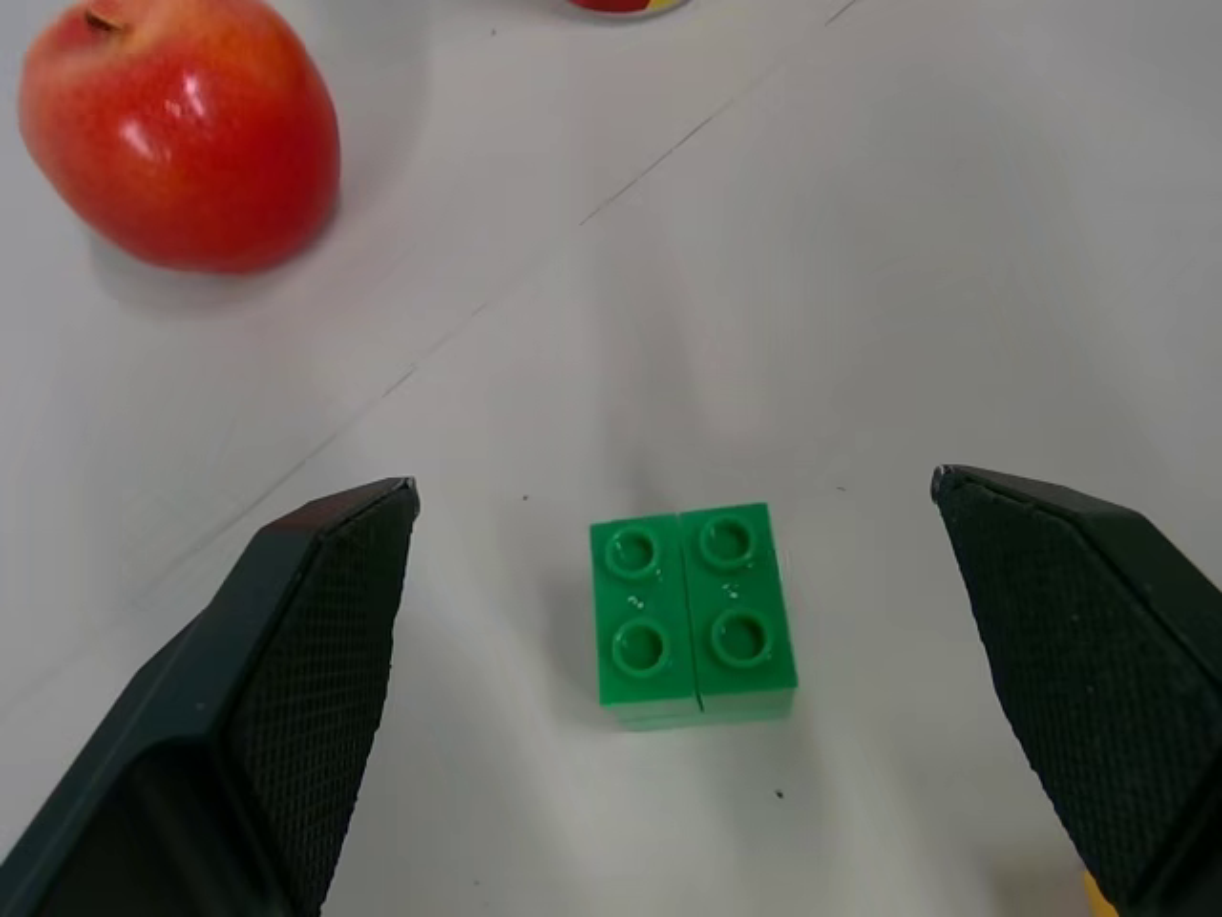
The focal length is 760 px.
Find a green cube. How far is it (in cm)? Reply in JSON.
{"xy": [646, 669], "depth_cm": 12.2}
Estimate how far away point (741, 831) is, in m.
0.144
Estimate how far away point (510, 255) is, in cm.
21.8
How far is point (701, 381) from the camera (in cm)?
18.9
